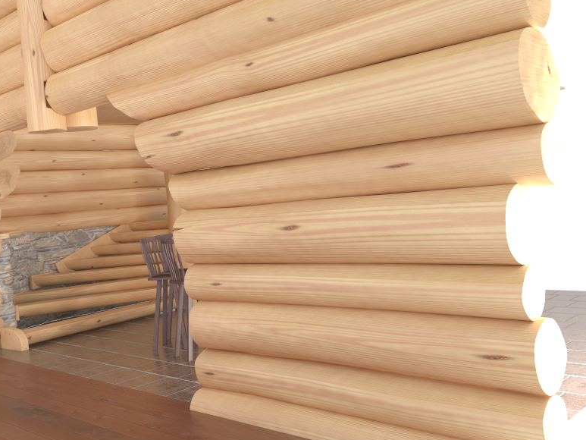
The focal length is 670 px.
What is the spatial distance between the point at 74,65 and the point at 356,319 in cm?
422

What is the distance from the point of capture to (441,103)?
381 centimetres

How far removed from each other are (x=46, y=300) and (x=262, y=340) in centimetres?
586

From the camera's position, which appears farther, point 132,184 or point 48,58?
point 132,184

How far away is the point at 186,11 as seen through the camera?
5.43 m

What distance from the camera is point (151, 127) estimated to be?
571 centimetres

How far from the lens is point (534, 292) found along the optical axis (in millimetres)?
3741

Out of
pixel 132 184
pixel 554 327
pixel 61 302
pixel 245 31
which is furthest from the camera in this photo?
pixel 132 184

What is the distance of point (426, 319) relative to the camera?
162 inches

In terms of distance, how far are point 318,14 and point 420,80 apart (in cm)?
97

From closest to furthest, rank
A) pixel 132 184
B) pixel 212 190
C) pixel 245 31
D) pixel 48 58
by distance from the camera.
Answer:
pixel 245 31
pixel 212 190
pixel 48 58
pixel 132 184

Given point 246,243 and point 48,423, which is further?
point 48,423

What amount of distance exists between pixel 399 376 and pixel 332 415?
60 cm

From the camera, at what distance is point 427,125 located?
13.0ft

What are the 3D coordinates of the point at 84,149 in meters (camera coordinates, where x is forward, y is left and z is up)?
(11.22, 3.52, 1.18)

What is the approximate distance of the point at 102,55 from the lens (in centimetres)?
647

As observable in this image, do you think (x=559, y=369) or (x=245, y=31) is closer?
(x=559, y=369)

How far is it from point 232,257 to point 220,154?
0.81 m

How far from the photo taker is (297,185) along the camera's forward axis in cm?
477

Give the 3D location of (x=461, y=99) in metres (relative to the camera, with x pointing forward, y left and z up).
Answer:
(3.72, -0.93, 0.66)

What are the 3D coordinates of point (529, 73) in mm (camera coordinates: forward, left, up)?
(3566, -1249, 775)

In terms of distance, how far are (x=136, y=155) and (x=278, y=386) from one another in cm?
785

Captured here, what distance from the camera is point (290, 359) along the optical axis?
5011 mm
